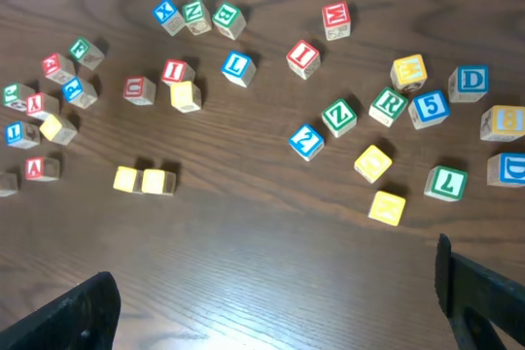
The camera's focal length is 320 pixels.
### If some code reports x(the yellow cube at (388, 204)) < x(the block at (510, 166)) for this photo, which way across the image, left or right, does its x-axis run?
right

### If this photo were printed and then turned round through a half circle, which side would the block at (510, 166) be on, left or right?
left

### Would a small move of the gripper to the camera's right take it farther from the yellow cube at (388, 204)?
no

